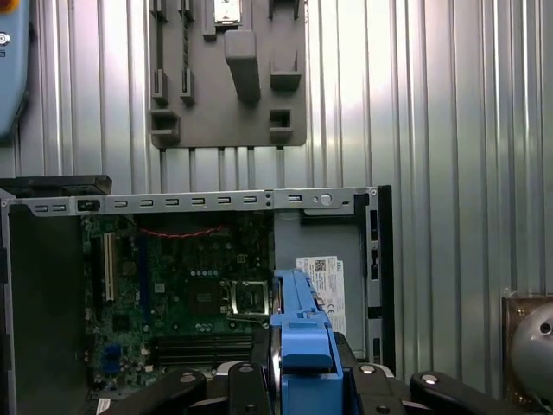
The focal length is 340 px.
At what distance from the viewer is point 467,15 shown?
0.47 meters

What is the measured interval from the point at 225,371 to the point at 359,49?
46.7cm

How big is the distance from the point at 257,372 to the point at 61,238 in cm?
37.9

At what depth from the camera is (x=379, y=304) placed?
0.972ft

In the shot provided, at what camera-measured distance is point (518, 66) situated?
469 millimetres

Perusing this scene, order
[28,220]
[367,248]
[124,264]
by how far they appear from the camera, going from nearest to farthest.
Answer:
[367,248] < [28,220] < [124,264]

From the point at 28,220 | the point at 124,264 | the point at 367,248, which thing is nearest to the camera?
the point at 367,248

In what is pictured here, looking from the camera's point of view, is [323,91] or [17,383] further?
[323,91]

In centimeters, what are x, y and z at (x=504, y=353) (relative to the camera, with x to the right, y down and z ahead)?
(31.5, 19.5, 46.8)

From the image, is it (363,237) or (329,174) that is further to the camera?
(329,174)

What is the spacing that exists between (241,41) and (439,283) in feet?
1.29

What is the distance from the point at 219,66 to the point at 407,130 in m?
0.27

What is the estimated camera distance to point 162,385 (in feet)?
0.32

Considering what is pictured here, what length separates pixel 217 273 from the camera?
0.44m

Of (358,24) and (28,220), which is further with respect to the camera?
(358,24)

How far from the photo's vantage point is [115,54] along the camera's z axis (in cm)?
46.1

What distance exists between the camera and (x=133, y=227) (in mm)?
443

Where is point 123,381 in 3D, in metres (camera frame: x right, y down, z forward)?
(-0.202, 0.223, 0.445)

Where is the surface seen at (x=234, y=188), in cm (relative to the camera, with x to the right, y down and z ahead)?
(-5.7, -3.1, 46.4)

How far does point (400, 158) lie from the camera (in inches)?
18.35

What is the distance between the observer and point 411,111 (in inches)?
18.39

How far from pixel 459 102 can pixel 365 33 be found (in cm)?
16.1

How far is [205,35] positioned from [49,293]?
36.2cm
